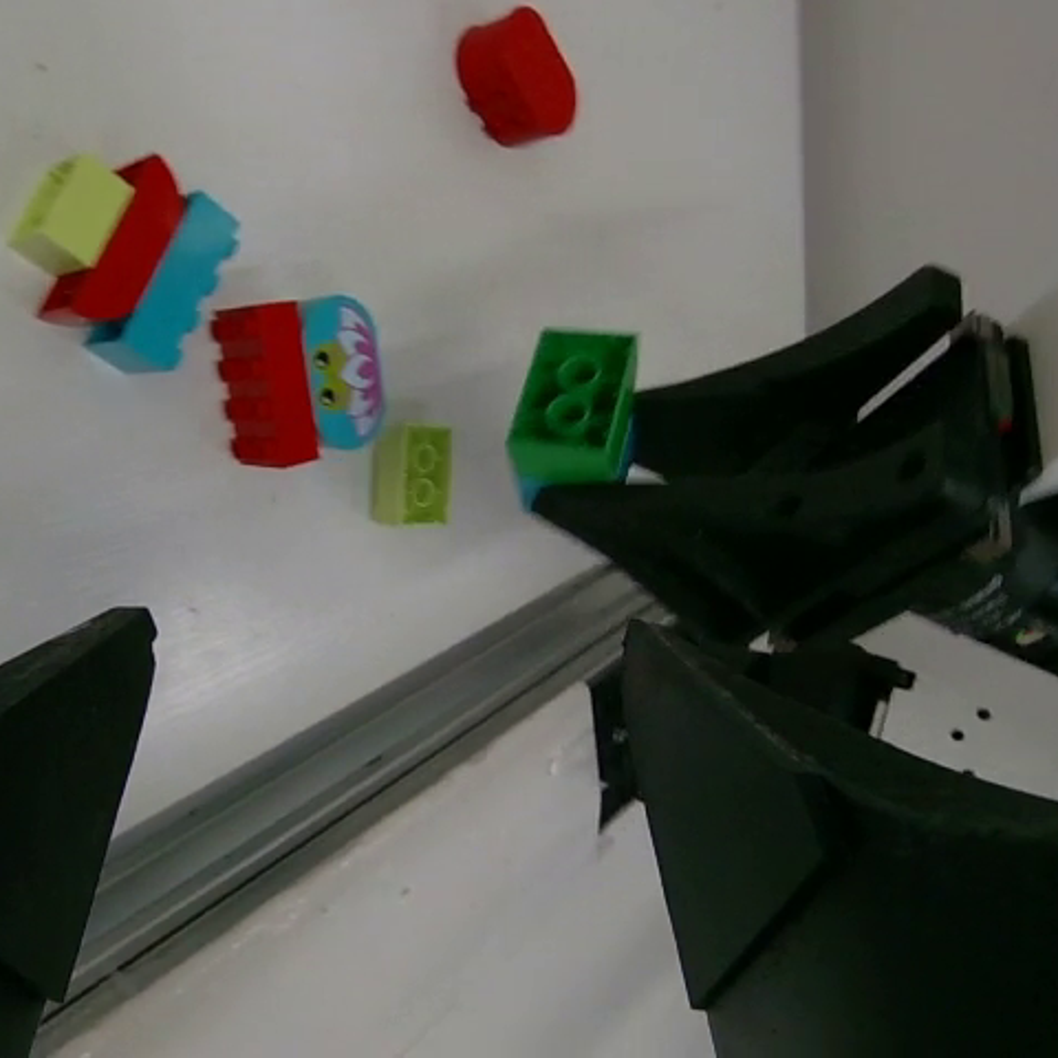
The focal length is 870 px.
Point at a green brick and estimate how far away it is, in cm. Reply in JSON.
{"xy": [571, 424], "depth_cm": 26.7}
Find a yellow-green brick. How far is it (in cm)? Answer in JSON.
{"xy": [80, 199], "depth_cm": 27.4}
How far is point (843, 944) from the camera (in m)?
0.071
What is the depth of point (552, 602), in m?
0.530
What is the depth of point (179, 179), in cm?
32.8
